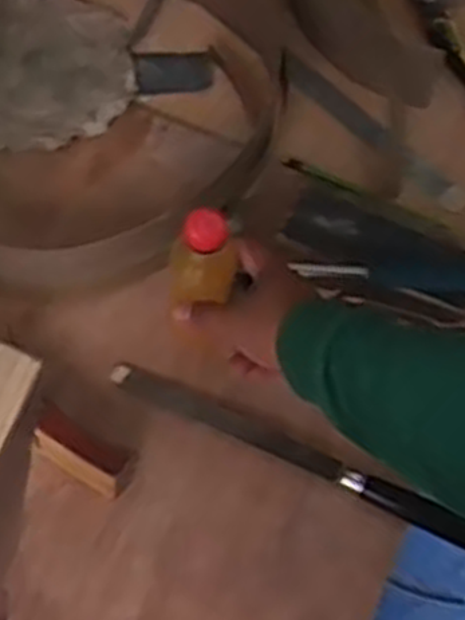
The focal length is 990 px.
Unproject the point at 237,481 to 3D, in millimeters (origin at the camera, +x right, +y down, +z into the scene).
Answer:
(4, 137, 803)

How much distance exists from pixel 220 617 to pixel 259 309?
0.239 metres

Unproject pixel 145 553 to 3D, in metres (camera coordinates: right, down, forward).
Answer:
(-0.068, 0.190, 0.773)

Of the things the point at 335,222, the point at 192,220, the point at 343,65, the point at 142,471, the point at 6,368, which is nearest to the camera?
the point at 6,368

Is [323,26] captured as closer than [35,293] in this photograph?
No

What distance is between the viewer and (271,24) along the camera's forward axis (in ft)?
3.280

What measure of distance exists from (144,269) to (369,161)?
270mm

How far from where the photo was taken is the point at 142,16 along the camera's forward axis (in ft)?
3.315

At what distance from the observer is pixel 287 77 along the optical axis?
98.2 centimetres

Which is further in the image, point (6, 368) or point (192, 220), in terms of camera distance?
point (192, 220)

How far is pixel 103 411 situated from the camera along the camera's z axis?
827mm

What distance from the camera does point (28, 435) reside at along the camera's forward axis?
2.641ft

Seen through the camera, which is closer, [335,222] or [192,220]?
[192,220]

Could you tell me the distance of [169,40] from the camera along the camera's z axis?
1018mm

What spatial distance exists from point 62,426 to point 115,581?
0.126 m

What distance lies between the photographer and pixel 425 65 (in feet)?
3.129

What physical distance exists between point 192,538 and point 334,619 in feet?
0.402

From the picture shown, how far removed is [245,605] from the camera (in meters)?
0.759

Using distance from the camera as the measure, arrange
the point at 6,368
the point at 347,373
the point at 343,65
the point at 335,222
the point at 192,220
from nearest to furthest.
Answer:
the point at 6,368
the point at 347,373
the point at 192,220
the point at 335,222
the point at 343,65

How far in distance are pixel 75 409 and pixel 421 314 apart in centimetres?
30.2

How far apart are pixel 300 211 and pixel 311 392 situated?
0.968 feet

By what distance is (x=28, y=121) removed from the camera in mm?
937

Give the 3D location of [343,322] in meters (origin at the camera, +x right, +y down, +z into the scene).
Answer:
(0.065, 0.007, 0.593)
